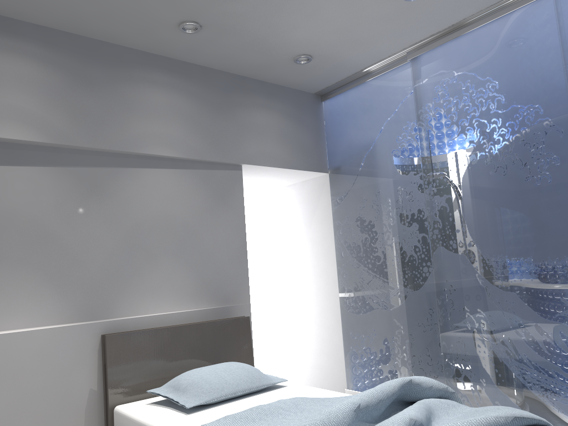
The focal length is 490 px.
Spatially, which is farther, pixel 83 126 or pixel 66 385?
pixel 83 126

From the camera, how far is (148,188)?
3.44 metres

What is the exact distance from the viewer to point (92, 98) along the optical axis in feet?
10.5

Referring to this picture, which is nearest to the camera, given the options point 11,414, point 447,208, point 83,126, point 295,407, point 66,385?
point 295,407

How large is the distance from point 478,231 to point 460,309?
56 cm

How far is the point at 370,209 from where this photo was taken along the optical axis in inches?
162

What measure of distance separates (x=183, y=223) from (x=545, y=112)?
8.17 feet

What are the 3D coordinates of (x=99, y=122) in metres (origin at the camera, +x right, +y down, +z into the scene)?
(-1.21, -0.59, 3.22)

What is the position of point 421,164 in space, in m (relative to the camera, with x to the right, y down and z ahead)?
(1.03, -0.37, 3.70)

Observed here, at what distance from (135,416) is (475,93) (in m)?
2.92

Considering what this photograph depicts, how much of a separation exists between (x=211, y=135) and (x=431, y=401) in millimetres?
2469

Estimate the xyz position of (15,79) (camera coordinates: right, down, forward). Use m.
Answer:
(-1.60, -0.80, 2.93)

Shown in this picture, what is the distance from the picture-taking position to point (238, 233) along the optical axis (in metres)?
3.85

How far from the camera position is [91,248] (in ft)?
10.3

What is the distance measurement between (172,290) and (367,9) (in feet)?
7.52

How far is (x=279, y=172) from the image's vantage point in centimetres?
437

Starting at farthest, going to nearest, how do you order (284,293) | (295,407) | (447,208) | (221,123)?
(284,293) → (221,123) → (447,208) → (295,407)

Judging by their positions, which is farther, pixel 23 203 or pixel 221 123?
pixel 221 123

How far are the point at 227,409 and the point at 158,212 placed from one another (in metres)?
1.48

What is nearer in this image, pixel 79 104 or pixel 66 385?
pixel 66 385

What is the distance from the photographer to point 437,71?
3.60m

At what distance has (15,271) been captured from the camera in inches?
113

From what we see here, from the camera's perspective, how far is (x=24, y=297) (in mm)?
2867
